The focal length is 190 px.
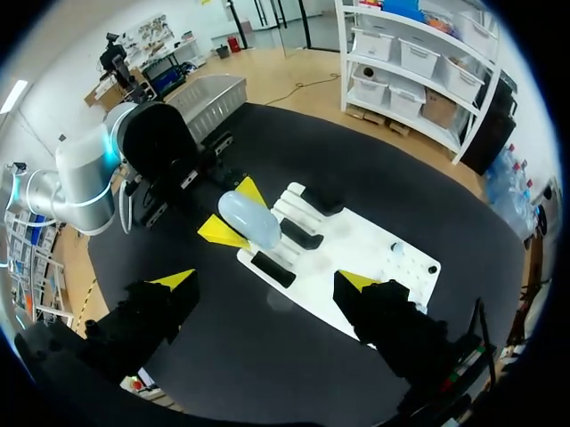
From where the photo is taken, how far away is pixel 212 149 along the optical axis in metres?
0.184

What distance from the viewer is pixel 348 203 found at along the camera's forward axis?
285 millimetres

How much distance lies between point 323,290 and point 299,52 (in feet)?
11.676

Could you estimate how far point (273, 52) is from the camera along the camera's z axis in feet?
8.435

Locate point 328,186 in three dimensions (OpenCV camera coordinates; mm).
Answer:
(92, -35, 307)

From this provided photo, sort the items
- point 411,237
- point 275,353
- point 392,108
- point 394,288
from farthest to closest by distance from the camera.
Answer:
point 392,108 → point 411,237 → point 275,353 → point 394,288

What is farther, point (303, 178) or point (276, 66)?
point (276, 66)

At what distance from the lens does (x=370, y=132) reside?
1.307 meters

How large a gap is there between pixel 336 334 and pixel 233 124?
0.490 meters

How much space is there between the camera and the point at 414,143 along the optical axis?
116.5 cm

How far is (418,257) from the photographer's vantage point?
21.4 cm

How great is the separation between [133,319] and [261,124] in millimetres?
441

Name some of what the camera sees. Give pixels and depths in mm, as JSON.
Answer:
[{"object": "case", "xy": [250, 220], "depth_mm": 122}]

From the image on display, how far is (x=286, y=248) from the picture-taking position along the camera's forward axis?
0.880ft

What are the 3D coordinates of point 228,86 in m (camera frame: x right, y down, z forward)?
(-0.138, -0.372, 0.483)

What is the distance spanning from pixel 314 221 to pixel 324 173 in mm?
97

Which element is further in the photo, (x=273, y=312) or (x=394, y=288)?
(x=273, y=312)

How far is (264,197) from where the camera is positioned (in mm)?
323
